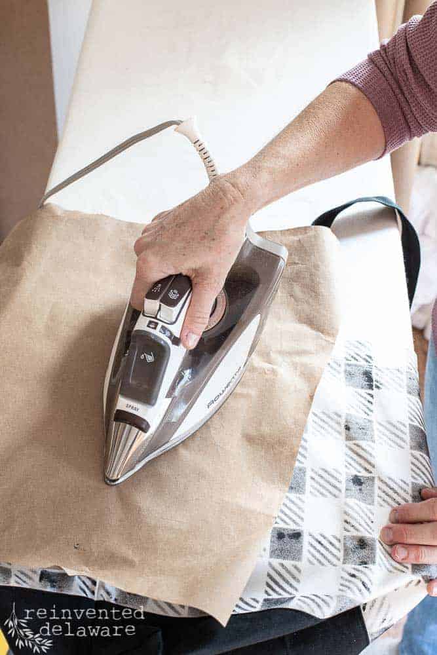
Give me the range from the camera to the knit sweater cuff. (in centimetres) About 104.9 centimetres from the camera.
Which lies at a shorter distance from the camera: the steam iron at x=174, y=372 or pixel x=147, y=169? The steam iron at x=174, y=372 is closest.
Estimate how far from the lens pixel x=270, y=374 is. (in centimetres) I'd estimate 101.0 centimetres.
What's the spatial distance between the knit sweater cuff at x=380, y=101 and pixel x=147, y=169, in centimetres? That's roughly 32.9 centimetres.
How far into the scene is pixel x=170, y=166, counting from the camera, in centimetres? It's about 125.5 centimetres away.
How far into the scene is pixel x=367, y=260, counting from the camera, in centimetres? Depth: 115.1 centimetres.
